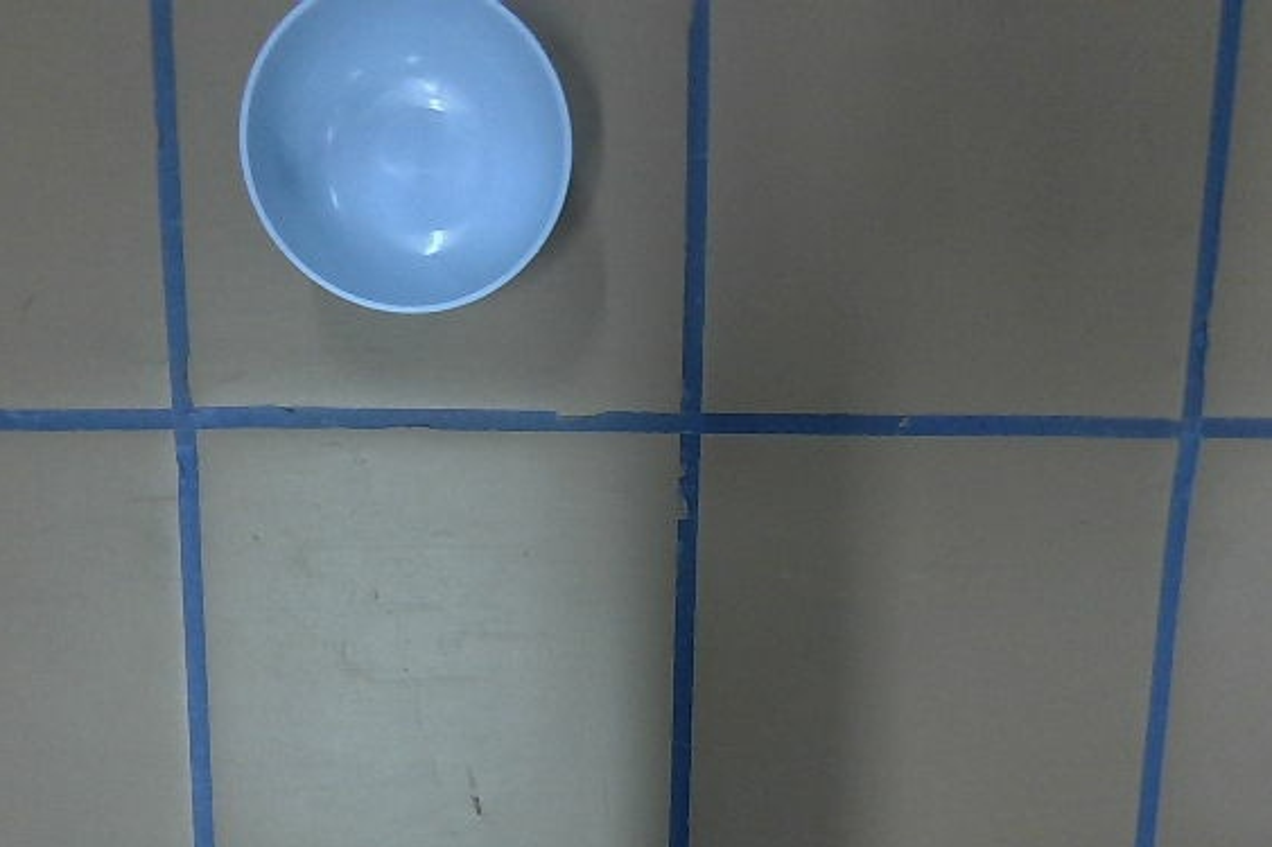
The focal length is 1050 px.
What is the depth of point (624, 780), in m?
0.531
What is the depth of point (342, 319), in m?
0.492
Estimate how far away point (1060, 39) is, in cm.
47.4
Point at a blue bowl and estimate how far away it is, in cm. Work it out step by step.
Location: (405, 123)
Opposite edges: (242, 155), (570, 155)
Size in the image = 570 - 242 = 328 px
Physical size ≈ 13.4 cm
Distance = focal length · physical size / size in the image = 1050 · 13.4 / 328 = 42.9 cm
